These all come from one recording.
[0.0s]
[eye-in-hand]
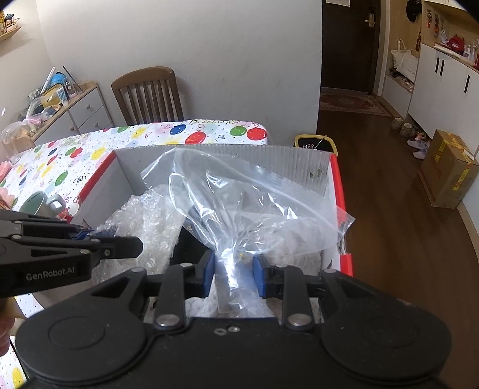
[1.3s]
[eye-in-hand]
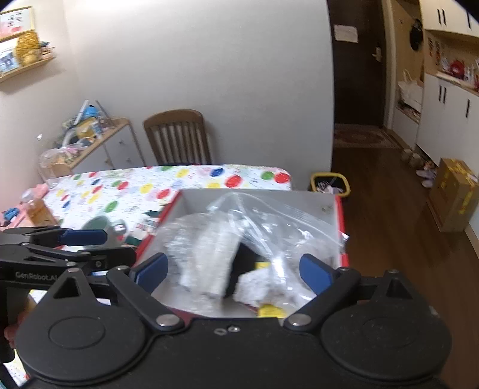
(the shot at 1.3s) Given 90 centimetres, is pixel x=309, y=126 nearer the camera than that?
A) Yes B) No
B
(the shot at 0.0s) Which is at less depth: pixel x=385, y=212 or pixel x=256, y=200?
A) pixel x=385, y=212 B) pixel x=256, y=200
B
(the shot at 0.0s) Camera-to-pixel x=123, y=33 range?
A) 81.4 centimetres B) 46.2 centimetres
A
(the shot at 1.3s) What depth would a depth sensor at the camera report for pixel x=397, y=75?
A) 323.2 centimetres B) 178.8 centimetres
B
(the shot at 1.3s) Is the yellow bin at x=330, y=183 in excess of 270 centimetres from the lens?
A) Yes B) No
B
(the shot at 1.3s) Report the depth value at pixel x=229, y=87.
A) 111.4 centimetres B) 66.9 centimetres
A
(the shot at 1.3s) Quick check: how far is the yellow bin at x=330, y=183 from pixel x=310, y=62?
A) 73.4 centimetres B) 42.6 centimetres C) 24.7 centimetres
A
